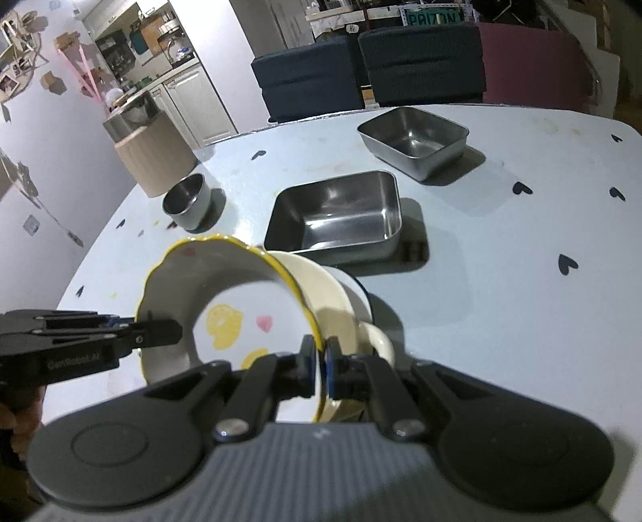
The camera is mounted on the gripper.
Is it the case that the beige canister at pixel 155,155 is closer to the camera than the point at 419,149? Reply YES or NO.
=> NO.
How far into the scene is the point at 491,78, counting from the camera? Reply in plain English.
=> The depth is 1.179m.
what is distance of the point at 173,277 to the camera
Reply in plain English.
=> Around 0.184m.
